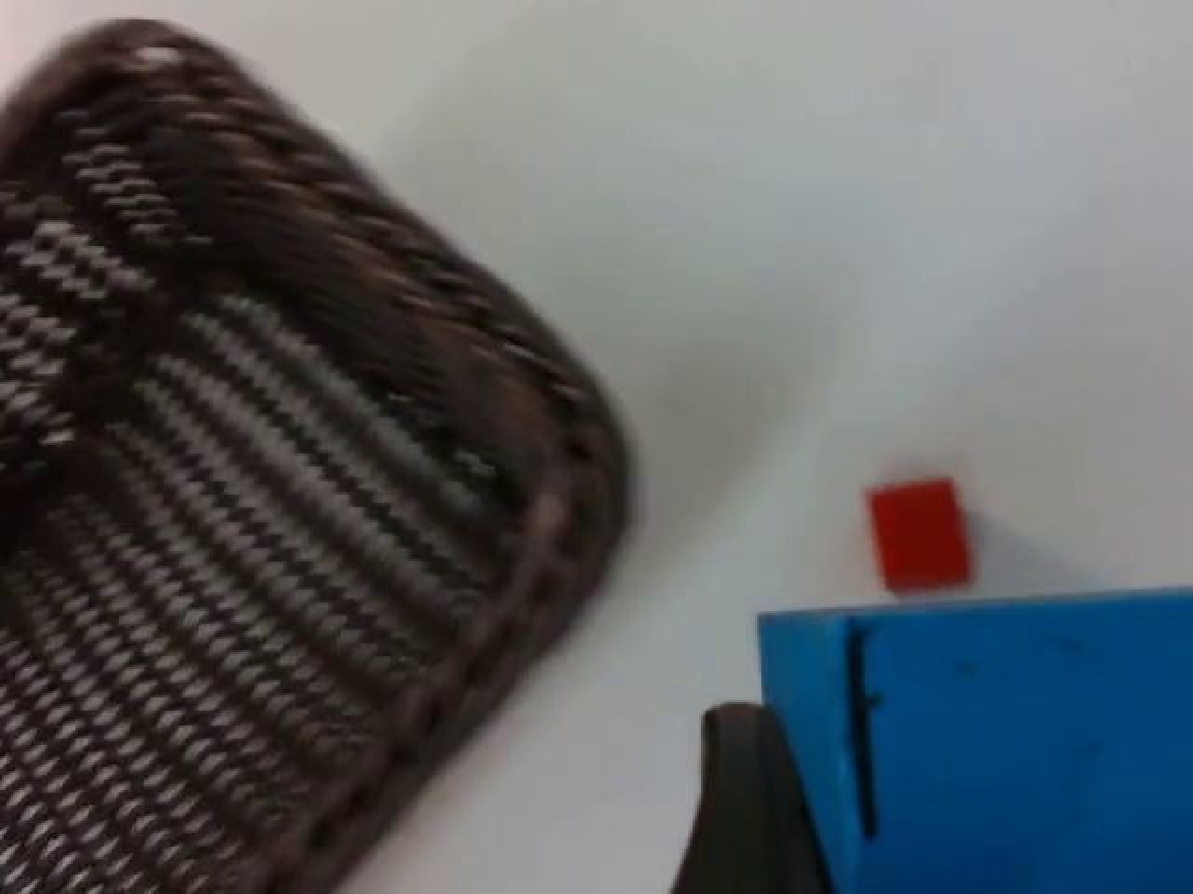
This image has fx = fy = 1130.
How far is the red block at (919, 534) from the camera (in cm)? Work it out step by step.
Physical span ≈ 3.7 cm
Edge pixels: (911, 482), (929, 588)
Span in the image = √((929 - 911)² + (588 - 482)²) = 108 px
Distance from the camera = focal length × physical span / span in the image = 1130 × 3.7 / 108 = 38.7 cm
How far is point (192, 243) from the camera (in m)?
0.471
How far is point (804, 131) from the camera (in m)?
0.458
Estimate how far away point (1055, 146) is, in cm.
43.1
